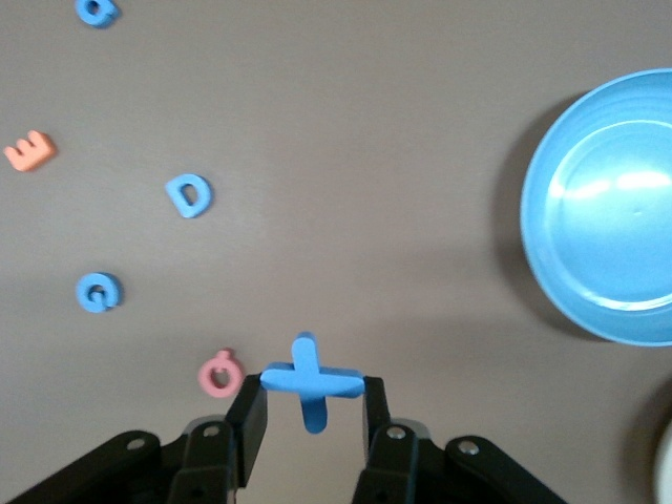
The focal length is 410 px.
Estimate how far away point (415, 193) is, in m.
0.318
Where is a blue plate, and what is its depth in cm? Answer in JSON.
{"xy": [595, 205], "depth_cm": 31.1}
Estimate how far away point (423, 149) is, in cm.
31.6
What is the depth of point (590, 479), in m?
0.331
